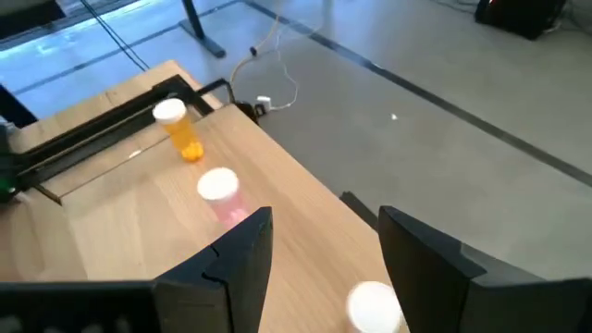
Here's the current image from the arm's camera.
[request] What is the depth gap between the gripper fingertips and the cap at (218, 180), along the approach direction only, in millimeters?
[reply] About 91 mm.
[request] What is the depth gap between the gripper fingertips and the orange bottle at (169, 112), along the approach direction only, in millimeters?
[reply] About 156 mm.
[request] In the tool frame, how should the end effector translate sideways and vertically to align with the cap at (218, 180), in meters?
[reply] Left 0.067 m / down 0.025 m.
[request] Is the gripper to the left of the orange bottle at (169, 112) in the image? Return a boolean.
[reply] False
